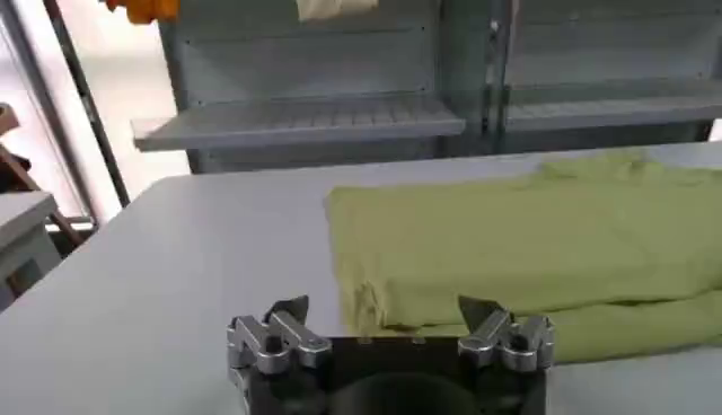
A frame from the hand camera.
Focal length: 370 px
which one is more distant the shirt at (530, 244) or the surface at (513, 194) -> the surface at (513, 194)
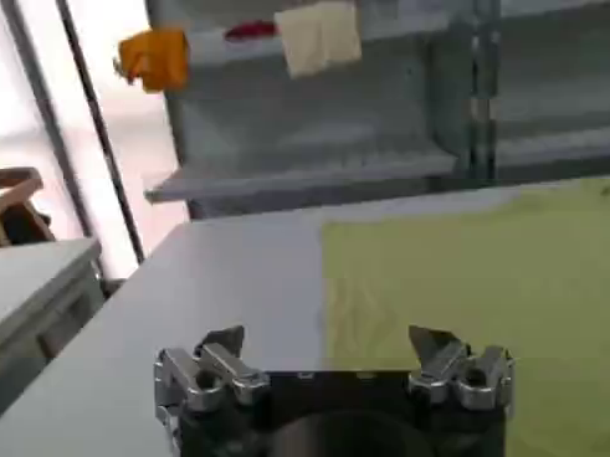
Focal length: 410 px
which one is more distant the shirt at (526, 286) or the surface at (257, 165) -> the surface at (257, 165)
